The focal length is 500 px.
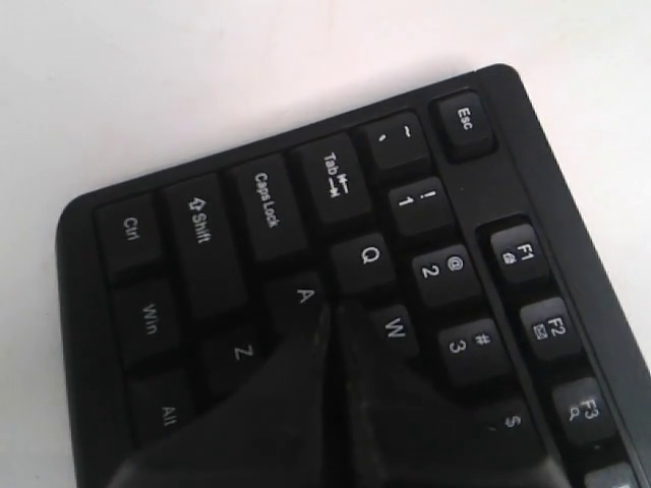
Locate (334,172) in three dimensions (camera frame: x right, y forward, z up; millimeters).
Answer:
(3, 135, 14)

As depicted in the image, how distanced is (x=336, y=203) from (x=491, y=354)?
0.053m

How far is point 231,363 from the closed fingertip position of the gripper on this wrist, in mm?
26

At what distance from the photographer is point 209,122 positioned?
163 millimetres

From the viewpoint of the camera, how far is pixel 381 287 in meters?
0.127

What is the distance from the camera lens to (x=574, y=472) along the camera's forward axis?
11.4cm

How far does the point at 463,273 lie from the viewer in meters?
0.125

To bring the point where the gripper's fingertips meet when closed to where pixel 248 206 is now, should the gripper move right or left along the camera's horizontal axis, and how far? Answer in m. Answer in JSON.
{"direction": "left", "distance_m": 0.022}

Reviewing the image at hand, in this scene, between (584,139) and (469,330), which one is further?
(584,139)

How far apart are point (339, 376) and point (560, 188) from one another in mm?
77

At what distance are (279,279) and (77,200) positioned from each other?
64mm

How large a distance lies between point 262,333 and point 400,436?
7.0 cm

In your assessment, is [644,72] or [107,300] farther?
[644,72]

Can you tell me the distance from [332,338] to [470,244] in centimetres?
4.8

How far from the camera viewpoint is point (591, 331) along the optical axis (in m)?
0.121

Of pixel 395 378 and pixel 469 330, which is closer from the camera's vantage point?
pixel 395 378

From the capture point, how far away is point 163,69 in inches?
6.64

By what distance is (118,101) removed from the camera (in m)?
0.167

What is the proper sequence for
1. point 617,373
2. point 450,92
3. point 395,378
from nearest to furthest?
point 395,378
point 617,373
point 450,92

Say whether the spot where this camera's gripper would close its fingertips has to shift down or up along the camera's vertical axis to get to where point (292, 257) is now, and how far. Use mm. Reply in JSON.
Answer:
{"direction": "up", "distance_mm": 25}

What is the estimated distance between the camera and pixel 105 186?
14.4 cm

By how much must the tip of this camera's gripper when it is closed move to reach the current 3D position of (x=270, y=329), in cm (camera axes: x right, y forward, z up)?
(-1.5, 0.7, 0.7)

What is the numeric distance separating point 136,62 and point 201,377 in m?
0.107

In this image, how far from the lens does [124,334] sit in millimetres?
131

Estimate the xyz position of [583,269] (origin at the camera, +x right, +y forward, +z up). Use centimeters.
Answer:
(6.4, 12.5, -1.1)

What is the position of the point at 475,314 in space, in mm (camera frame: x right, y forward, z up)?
(37, 123, -22)

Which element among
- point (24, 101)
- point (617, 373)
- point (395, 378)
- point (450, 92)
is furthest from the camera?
point (24, 101)
